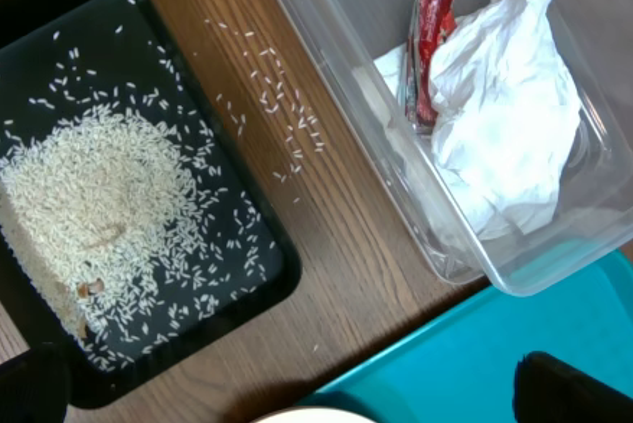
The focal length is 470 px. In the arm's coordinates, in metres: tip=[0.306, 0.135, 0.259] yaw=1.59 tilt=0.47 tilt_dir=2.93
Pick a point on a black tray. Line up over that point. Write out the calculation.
Black tray: at (67, 0)
Where the gripper would land: (254, 251)
Gap right in the image ≈ -0.138 m
Gap up in the image ≈ 0.182 m
Image right, in the arm's axes = (cos(yaw), sin(yaw)) = (cos(1.59), sin(1.59)) = (-0.019, 1.000)
Image up, in the arm's axes = (-sin(yaw), cos(yaw)) = (-1.000, -0.019)
Move = gap right × image right + gap up × image up = -0.138 × (-0.019, 1.000) + 0.182 × (-1.000, -0.019) = (-0.179, -0.141) m
Target = tip + move = (0.306, 0.135) + (-0.179, -0.141) = (0.127, -0.006) m
Distance to move = √((-0.179)² + (-0.141)²) = 0.228 m
Already lined up (within 0.02 m)? 0.228 ≥ 0.02, so no
